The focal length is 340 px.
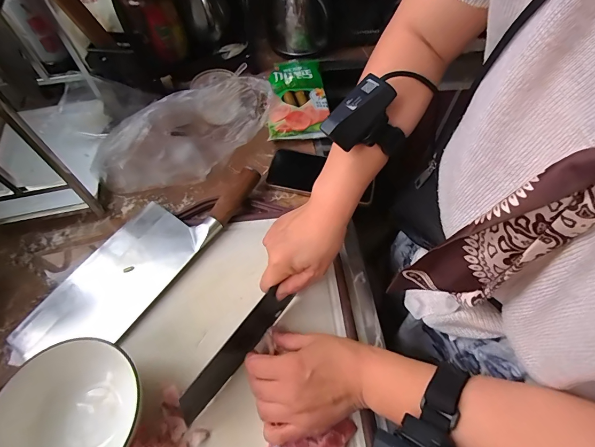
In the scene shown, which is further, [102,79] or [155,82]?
[155,82]

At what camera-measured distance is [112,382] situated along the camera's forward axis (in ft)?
1.189

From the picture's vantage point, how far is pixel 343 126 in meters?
0.295

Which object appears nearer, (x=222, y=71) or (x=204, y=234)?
(x=204, y=234)

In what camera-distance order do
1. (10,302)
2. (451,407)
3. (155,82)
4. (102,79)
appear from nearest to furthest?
1. (451,407)
2. (10,302)
3. (102,79)
4. (155,82)

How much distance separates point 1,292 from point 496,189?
1.900 ft

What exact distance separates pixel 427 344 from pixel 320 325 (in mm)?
144

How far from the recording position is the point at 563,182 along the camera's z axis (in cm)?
15.6

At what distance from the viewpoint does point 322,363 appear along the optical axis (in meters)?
0.321

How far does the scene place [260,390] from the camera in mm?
338

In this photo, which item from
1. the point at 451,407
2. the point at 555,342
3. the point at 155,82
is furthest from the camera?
the point at 155,82

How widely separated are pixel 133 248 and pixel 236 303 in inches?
6.26

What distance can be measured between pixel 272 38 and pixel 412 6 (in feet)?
1.480

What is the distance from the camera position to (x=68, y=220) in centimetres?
49.3

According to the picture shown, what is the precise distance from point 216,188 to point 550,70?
1.432ft

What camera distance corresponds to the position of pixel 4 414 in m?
0.309

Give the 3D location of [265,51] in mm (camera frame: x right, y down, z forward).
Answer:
(-67, -367, 689)

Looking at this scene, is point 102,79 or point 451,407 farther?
point 102,79

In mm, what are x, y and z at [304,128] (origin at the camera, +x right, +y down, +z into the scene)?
(11, -160, 547)

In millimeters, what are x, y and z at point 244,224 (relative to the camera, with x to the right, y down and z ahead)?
(-74, 0, 474)

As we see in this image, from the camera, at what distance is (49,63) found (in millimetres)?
574

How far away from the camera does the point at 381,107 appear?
297 mm

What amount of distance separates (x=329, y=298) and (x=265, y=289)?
9.6 cm
